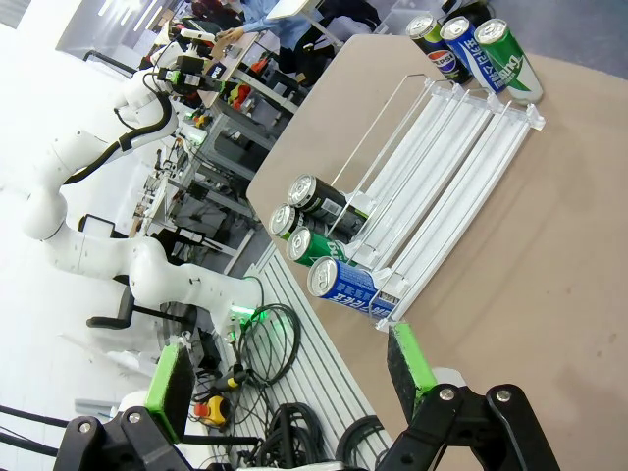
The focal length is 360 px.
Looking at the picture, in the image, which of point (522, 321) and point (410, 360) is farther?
point (522, 321)

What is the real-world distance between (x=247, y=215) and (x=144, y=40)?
13.738ft

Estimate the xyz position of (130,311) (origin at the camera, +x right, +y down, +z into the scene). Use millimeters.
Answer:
(-1623, 590, 2822)

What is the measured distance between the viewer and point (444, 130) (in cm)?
54.1

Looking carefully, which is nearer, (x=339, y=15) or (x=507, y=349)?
(x=507, y=349)

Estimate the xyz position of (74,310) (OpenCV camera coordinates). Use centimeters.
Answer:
(-218.9, 60.1, 269.8)

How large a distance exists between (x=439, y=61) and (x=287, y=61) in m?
2.455

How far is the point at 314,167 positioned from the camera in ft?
2.695

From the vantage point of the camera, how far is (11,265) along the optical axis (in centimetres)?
232.8

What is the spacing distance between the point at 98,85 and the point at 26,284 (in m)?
2.370

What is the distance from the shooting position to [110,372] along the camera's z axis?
2680 millimetres

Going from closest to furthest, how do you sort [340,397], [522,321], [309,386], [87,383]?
1. [522,321]
2. [340,397]
3. [309,386]
4. [87,383]

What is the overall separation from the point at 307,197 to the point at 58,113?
3.845 m

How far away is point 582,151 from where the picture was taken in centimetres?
35.3

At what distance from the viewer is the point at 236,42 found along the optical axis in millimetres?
2234

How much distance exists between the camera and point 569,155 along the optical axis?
36.8 centimetres

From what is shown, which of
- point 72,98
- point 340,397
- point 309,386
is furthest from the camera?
point 72,98

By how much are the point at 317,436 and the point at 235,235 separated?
2.619m

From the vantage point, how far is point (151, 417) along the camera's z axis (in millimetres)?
89

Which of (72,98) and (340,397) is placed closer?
(340,397)

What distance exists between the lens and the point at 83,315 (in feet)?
9.029

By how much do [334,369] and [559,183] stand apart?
1.914ft

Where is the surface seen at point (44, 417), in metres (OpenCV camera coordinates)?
(-0.544, 0.349, 0.506)
